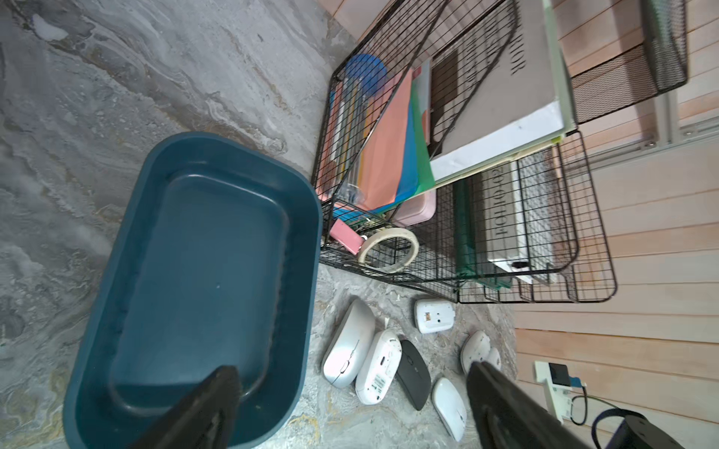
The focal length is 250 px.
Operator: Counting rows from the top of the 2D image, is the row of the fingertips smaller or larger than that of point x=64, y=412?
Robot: smaller
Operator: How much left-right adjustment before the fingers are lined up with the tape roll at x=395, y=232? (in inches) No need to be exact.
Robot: right 2 in
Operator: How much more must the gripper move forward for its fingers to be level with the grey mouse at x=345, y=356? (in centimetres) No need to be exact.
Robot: roughly 16 cm
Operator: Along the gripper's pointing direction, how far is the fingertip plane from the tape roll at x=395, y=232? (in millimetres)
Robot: roughly 238 mm
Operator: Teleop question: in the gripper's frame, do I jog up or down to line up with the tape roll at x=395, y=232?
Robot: down
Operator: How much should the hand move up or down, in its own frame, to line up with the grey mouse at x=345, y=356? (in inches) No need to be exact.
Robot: down 8 in
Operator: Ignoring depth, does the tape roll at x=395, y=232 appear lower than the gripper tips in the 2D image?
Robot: no
